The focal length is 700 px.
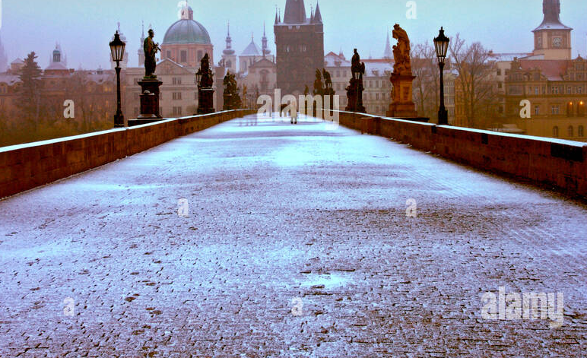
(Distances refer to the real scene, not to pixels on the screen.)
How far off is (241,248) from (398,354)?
109 inches

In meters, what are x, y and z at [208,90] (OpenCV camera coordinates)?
(-6.37, -6.69, 52.25)

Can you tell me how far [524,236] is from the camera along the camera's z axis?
6371mm

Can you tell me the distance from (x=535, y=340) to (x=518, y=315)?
42 centimetres

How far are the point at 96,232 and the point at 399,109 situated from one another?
2343 cm

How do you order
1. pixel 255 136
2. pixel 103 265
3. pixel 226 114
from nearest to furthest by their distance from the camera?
pixel 103 265
pixel 255 136
pixel 226 114

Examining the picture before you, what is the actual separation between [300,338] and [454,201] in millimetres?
5464

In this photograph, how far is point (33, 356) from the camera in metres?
3.39

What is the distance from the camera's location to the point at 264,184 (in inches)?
430

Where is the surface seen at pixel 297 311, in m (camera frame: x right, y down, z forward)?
(0.02, 0.77, 4.11)

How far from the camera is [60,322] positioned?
394 cm

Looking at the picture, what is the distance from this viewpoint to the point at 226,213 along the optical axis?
7932 millimetres

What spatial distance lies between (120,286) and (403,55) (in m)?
24.9

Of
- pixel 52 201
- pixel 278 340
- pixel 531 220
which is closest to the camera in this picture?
pixel 278 340

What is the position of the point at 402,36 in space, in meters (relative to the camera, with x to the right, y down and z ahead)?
(4.43, -5.80, 28.07)

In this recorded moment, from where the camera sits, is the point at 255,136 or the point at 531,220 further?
the point at 255,136

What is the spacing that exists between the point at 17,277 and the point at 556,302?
366cm

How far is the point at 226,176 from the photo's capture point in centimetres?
1216

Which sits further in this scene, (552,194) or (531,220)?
(552,194)

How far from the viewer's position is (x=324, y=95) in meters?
66.5

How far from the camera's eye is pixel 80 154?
1301cm

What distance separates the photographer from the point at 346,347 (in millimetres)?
3492

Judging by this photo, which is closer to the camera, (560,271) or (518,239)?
(560,271)
